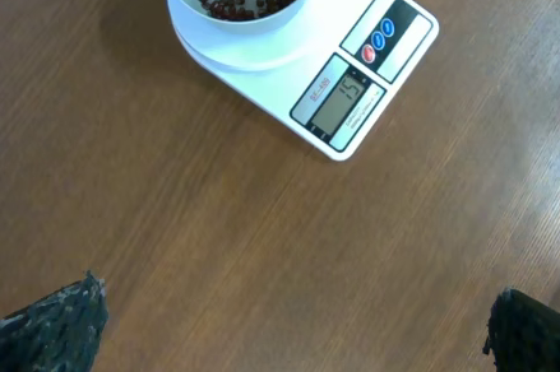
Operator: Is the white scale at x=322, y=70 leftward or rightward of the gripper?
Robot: Right, judging by the image.
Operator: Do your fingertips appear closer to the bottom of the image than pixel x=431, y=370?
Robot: No.
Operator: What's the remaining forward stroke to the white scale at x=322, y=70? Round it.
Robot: Still 0.28 metres.
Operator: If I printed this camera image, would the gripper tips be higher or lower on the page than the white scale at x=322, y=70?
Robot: In the camera image, the gripper tips appear lower than the white scale at x=322, y=70.
